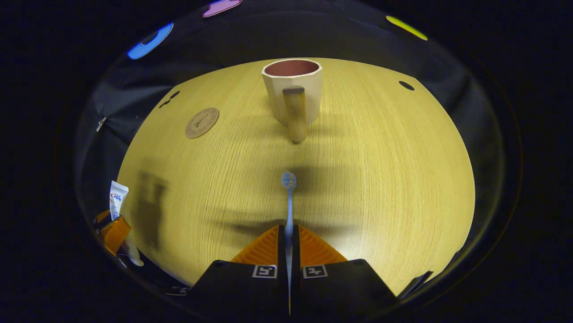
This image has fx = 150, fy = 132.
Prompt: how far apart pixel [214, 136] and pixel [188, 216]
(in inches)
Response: 6.5 inches

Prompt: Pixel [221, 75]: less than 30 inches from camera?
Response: Yes

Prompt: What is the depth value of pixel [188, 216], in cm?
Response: 17.3 centimetres

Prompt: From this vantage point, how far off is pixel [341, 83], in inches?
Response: 10.4 inches

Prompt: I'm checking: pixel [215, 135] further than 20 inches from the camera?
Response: No

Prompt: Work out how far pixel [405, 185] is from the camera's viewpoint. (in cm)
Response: 15.2 centimetres

